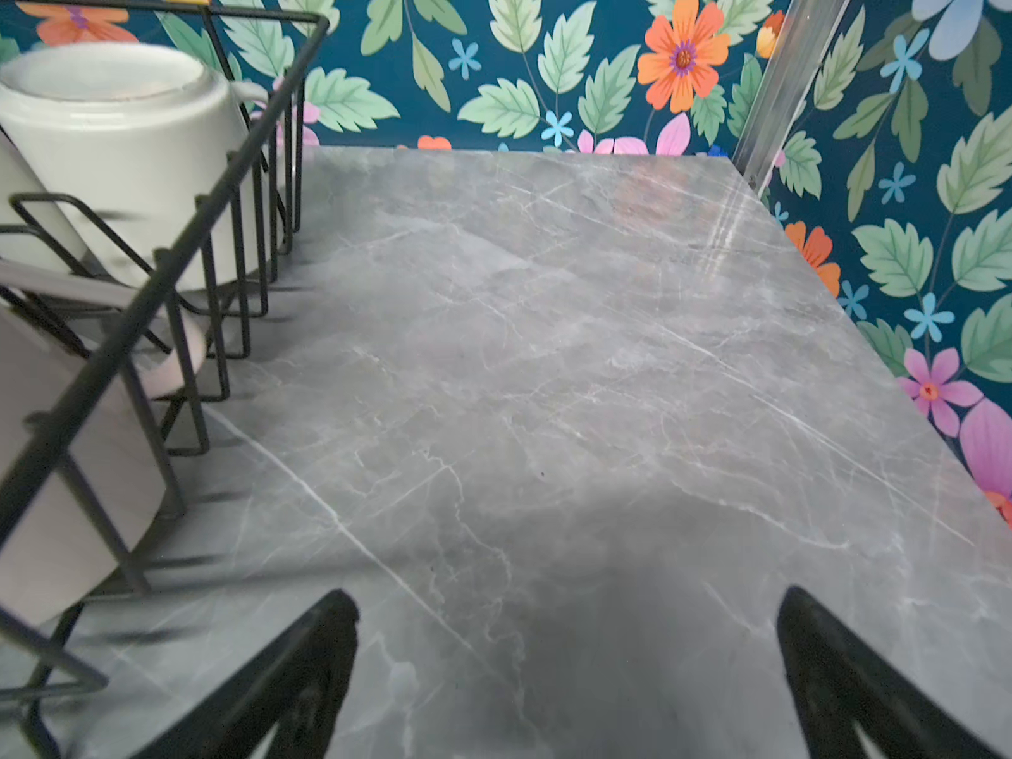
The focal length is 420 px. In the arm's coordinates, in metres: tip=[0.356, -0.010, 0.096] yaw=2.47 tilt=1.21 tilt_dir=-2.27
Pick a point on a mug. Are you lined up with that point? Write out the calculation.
Mug: pixel (124, 124)
Going straight down, the gripper lands at: (540, 681)
Offset right in the image ≈ -0.176 m
Offset up in the image ≈ 0.152 m
Image right, in the arm's axes = (cos(yaw), sin(yaw)) = (cos(2.47), sin(2.47)) = (-0.783, 0.622)
Image up, in the arm's axes = (-sin(yaw), cos(yaw)) = (-0.622, -0.783)
Move = offset right × image right + offset up × image up = -0.176 × (-0.783, 0.622) + 0.152 × (-0.622, -0.783) = (0.043, -0.228) m
Goal = tip + move = (0.356, -0.010) + (0.043, -0.228) = (0.399, -0.238) m
Length of the move = √(0.043² + (-0.228)²) = 0.232 m
Lined up (within 0.02 m)? 0.232 ≥ 0.02, so no
